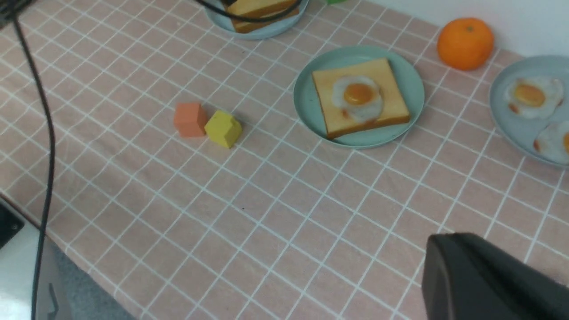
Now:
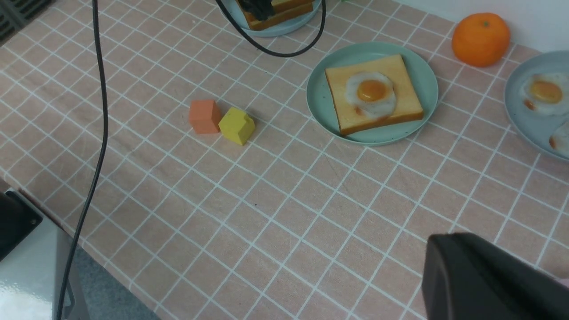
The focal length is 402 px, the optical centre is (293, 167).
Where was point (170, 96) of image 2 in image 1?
[154, 99]
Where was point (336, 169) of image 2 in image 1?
[324, 172]
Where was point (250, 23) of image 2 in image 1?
[236, 25]
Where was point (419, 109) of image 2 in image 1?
[406, 112]
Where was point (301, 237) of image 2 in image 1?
[289, 241]
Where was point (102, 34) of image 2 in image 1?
[84, 35]
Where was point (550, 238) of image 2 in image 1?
[535, 240]
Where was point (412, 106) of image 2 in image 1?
[399, 109]
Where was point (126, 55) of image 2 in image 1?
[109, 57]
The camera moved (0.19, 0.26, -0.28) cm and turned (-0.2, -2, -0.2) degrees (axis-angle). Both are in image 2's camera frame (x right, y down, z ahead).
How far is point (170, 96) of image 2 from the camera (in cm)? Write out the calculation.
In image 1: (154, 99)
Lens distortion: small
Without the rotation = (154, 99) rotated by (0.2, 2, 0.2) degrees = (170, 98)
Shift in y = 98 - 96 = 2 px, too small to triangulate
Estimated depth ≈ 64.6 cm
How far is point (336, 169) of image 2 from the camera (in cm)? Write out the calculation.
In image 1: (324, 172)
Lens distortion: small
Without the rotation = (324, 172) rotated by (0.2, 2, 0.2) degrees = (338, 171)
Shift in x = 338 - 336 = 2 px, too small to triangulate
Estimated depth ≈ 54.8 cm
